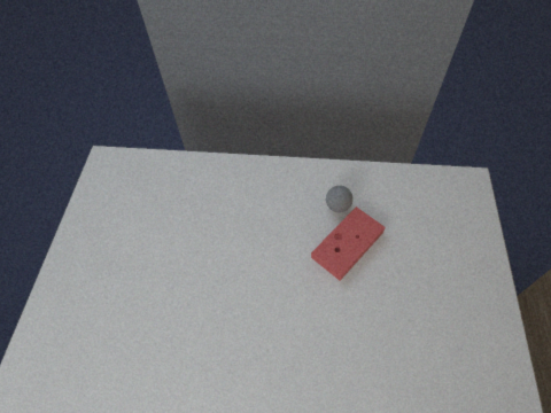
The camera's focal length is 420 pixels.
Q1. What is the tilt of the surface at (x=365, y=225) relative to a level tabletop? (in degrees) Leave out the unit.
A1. 0

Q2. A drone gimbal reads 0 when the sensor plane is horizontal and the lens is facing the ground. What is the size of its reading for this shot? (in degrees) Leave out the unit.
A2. 33

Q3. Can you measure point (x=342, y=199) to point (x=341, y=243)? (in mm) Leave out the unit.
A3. 64

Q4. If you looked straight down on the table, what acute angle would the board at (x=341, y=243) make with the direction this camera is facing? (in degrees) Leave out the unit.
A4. 46

